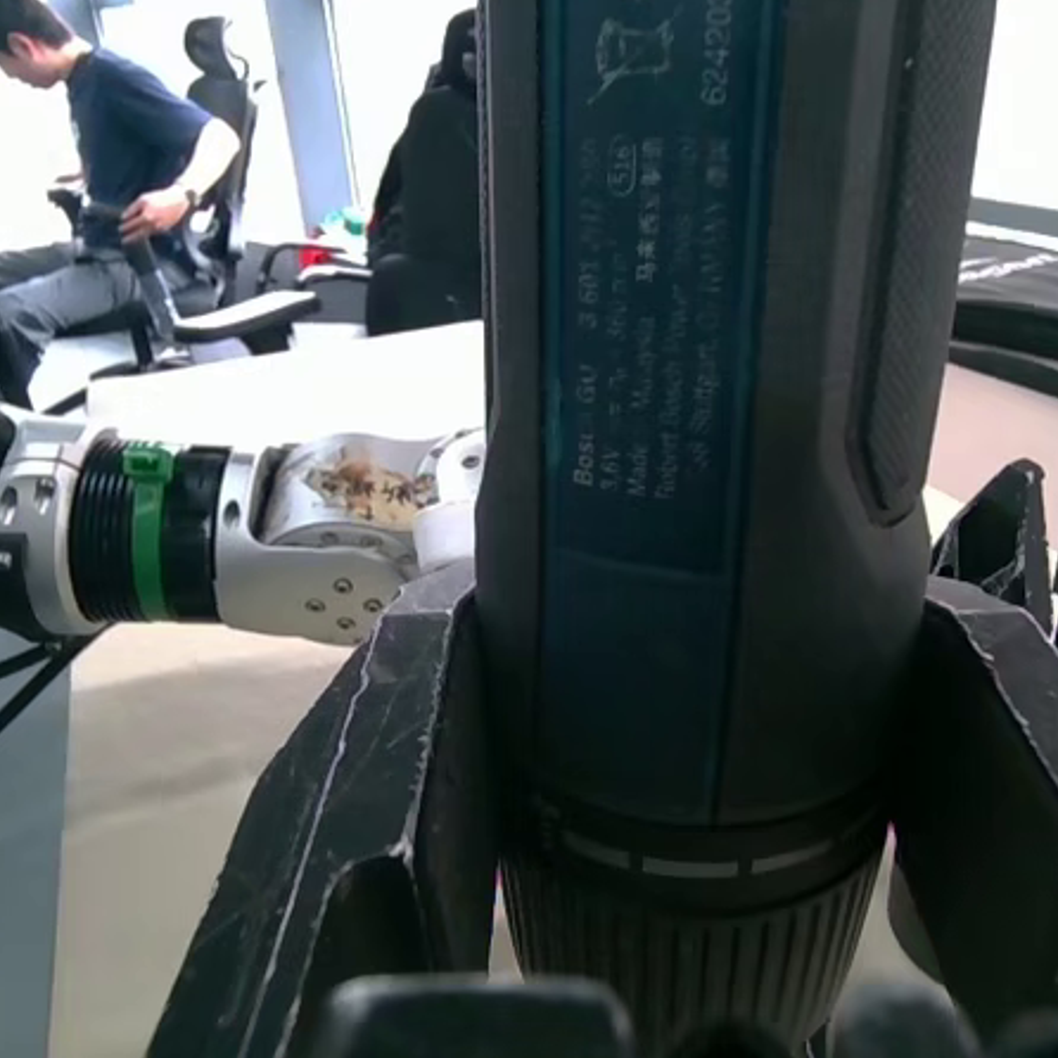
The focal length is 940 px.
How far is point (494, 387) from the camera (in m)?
0.069
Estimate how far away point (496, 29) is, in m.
0.062
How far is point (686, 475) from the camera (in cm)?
6.4
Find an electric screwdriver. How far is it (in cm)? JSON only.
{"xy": [736, 105], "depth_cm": 5.8}
